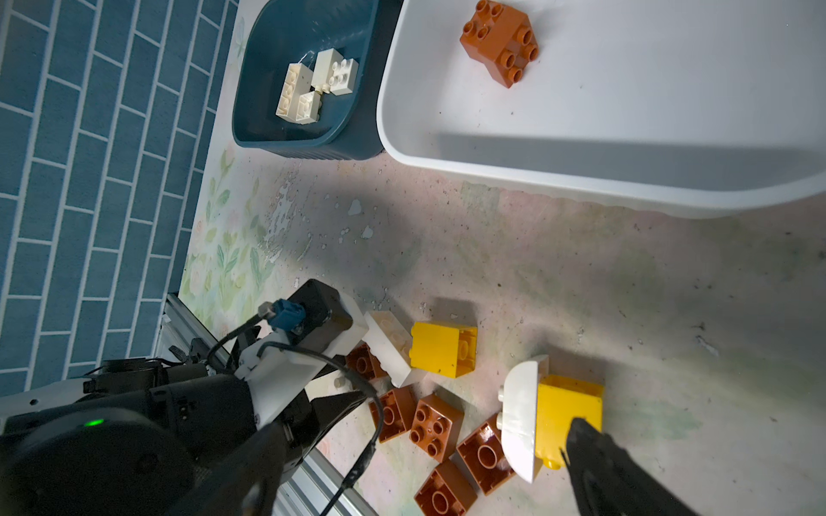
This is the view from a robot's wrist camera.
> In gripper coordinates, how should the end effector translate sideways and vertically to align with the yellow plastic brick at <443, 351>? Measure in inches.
Right by 0.7 in / down by 2.1 in
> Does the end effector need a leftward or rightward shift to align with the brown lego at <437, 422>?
Right
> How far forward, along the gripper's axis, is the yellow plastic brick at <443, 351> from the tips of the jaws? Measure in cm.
About 9.7 cm
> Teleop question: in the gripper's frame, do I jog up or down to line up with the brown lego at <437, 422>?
Down
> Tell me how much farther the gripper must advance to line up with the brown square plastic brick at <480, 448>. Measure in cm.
About 6.1 cm
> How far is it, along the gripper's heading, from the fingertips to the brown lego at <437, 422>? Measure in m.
About 0.080 m
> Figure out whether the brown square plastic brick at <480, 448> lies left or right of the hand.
Right
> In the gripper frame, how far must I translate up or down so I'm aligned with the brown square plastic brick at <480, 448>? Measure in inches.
Down by 3.9 in
